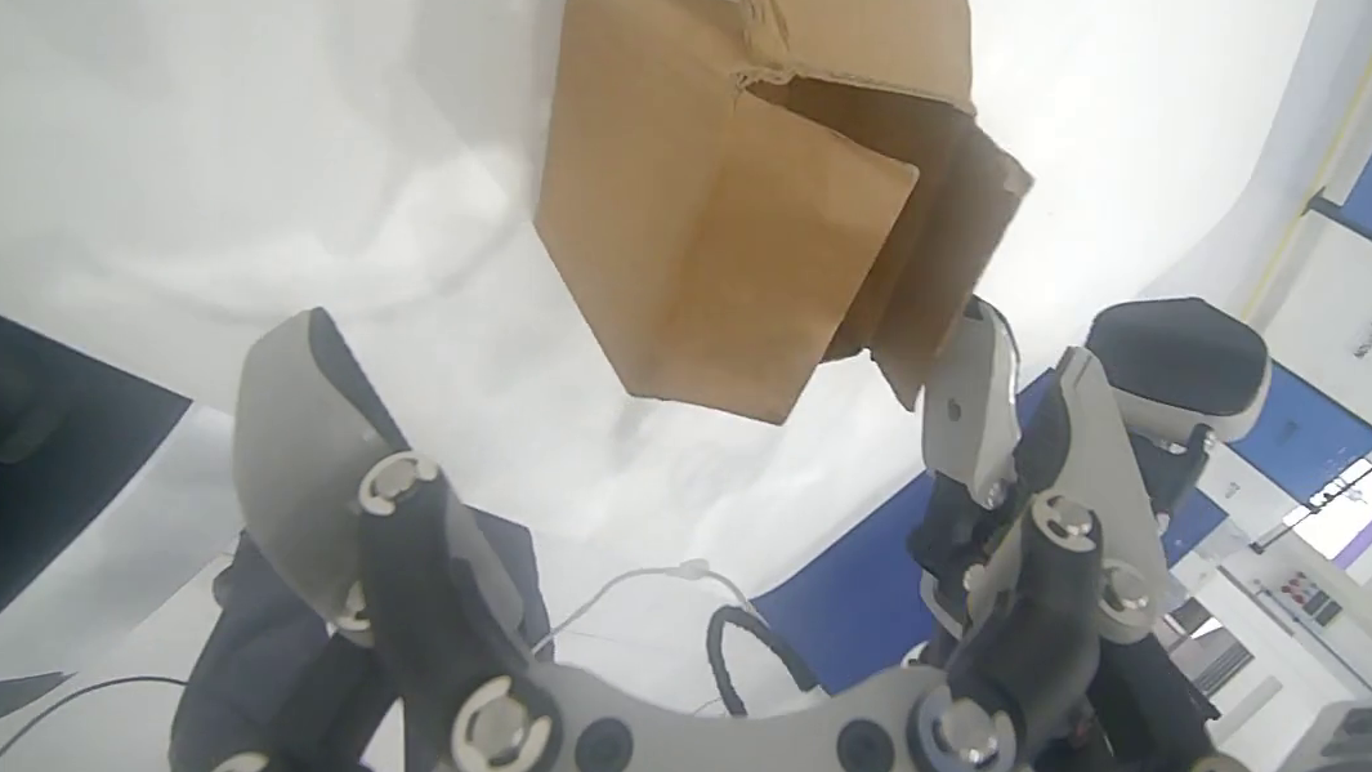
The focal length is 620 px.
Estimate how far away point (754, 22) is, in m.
0.113
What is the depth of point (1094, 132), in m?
0.349
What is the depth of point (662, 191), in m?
0.132
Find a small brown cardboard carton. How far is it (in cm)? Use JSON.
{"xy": [774, 183], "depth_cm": 12.3}
